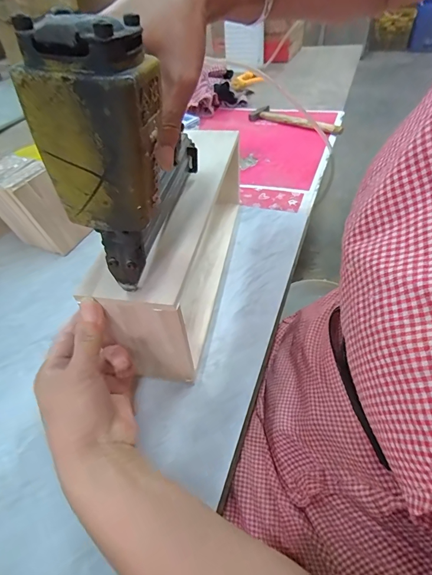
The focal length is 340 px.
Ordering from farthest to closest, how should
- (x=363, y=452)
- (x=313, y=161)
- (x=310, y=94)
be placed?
1. (x=310, y=94)
2. (x=313, y=161)
3. (x=363, y=452)

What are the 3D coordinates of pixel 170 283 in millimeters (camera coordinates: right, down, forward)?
(-37, -4, 276)

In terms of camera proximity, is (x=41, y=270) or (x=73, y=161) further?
(x=41, y=270)

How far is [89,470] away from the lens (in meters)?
0.227

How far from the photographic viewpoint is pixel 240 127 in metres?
0.844

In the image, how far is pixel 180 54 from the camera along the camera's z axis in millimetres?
212

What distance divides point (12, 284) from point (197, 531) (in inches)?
16.19

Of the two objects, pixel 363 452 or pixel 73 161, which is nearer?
pixel 73 161

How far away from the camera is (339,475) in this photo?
27.6 cm

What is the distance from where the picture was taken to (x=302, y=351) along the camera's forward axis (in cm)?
37.6

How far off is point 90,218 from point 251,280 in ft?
0.897

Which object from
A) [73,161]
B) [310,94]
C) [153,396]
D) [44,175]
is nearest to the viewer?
[73,161]

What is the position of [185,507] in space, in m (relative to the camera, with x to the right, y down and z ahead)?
(-0.020, 0.148, 0.226)

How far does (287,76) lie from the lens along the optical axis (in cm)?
114.5

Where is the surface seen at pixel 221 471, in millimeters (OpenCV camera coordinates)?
(4, 158, 289)

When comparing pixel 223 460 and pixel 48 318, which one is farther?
pixel 48 318

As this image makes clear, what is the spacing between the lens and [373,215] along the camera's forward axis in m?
0.195

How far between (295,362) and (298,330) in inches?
1.64

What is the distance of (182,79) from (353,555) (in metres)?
0.372

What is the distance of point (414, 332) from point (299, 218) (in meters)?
0.423

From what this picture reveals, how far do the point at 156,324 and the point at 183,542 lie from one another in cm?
15.1

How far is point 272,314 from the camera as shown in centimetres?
40.3

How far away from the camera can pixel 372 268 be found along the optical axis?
179mm
